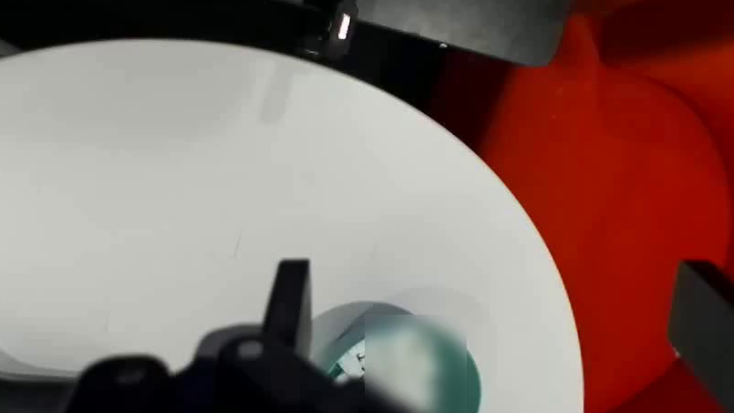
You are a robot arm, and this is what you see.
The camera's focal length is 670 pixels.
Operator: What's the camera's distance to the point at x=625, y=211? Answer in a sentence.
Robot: The camera is separated from the point at x=625, y=211 by 114.2 cm.
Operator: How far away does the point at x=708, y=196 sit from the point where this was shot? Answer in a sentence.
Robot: The range from the camera to the point at x=708, y=196 is 119.0 cm.
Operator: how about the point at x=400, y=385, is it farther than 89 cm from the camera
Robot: No
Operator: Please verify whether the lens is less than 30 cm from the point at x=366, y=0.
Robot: No
